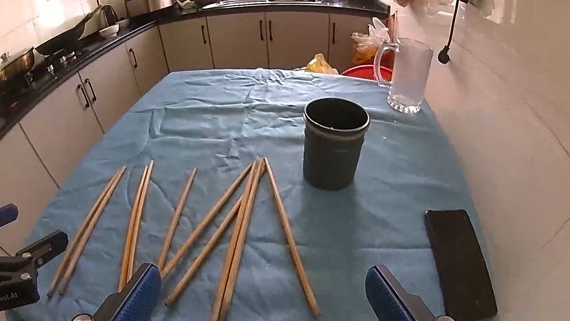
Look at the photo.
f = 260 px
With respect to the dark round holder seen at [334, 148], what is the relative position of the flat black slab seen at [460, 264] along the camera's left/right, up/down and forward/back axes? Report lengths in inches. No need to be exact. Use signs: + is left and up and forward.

[-6, -5, -2]

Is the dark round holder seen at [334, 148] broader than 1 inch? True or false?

True.

